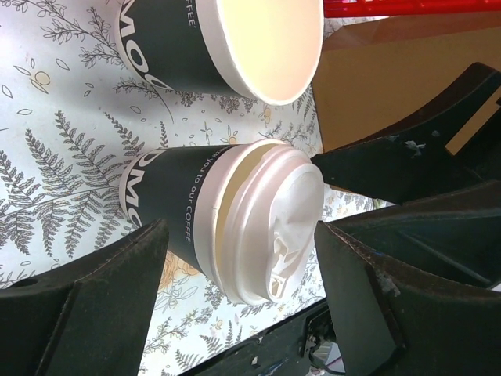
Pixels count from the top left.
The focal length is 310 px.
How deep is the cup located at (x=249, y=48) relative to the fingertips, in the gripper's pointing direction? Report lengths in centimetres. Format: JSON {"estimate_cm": 6.3}
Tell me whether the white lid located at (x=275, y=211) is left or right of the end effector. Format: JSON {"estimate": "right"}
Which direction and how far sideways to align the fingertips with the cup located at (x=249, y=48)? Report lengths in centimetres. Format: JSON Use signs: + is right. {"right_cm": 0.3}
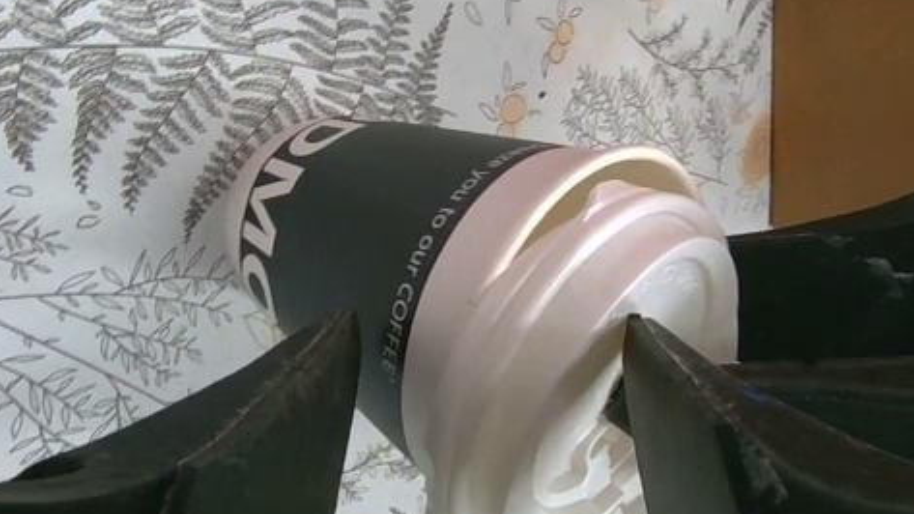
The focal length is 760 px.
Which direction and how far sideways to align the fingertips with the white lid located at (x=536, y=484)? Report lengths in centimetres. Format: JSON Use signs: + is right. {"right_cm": 0.9}
